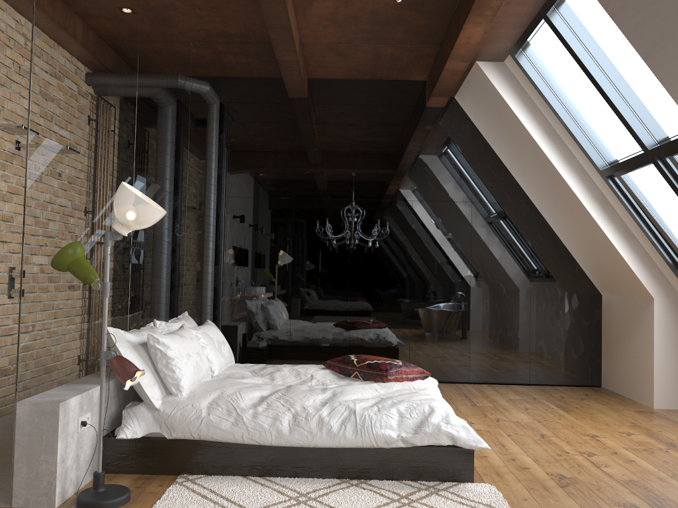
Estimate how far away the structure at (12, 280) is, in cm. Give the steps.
Endpoints: (12, 266), (10, 298)
Real size ≈ 25.2 cm
Size in the image = √((12 − 10)² + (298 − 266)²) = 32 px
Focal length ≈ 590 px
Distance = focal length × real size / size in the image = 590 × 25.2 / 32 = 464.6 cm
